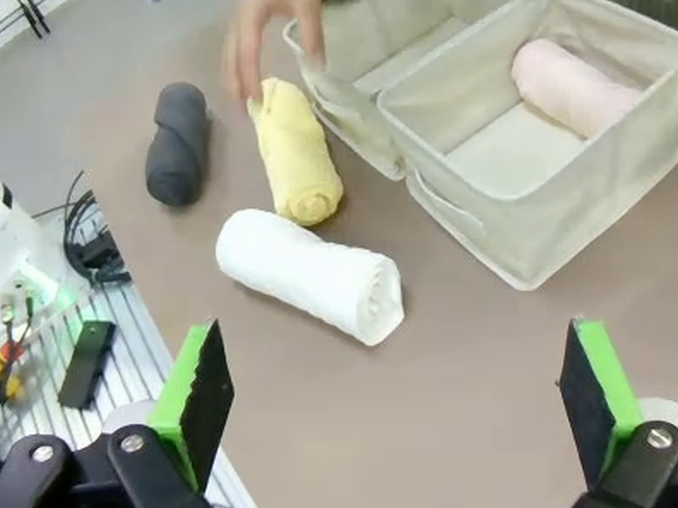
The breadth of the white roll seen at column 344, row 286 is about three inches.
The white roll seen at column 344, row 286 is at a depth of twenty-three inches.
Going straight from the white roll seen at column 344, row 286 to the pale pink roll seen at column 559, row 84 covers thirteen inches.
